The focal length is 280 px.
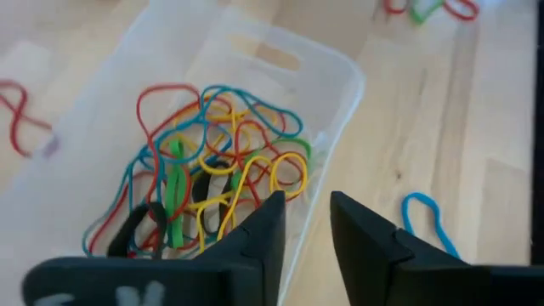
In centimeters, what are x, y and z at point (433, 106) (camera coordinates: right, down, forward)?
(15.3, -4.8, 26.4)

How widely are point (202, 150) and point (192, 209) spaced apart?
46mm

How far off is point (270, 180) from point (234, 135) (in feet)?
0.15

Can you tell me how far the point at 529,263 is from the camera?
22.3cm

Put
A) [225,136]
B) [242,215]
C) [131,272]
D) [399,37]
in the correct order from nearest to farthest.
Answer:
[131,272], [242,215], [225,136], [399,37]

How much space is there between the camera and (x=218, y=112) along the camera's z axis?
22.8 centimetres

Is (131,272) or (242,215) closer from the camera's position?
(131,272)

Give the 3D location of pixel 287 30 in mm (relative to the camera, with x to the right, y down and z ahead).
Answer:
(13, -125, 274)

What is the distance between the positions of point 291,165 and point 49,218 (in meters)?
0.18

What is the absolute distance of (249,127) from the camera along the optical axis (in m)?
0.23

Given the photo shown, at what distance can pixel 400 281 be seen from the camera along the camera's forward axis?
5.5 cm

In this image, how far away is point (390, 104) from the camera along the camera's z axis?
259mm

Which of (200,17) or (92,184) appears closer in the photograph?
(92,184)

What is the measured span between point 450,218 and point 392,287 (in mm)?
211

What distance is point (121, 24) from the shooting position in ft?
0.83

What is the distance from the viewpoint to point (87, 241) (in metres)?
0.19

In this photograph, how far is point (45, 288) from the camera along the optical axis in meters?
0.04

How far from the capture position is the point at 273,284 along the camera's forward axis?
7.2cm

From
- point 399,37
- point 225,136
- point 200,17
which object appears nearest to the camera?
point 225,136

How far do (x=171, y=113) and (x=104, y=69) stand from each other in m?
0.07

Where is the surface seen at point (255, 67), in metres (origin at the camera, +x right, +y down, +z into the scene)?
(-0.018, -0.082, 0.254)

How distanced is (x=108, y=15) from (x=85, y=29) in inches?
0.95

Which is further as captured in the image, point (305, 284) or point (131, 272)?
point (305, 284)
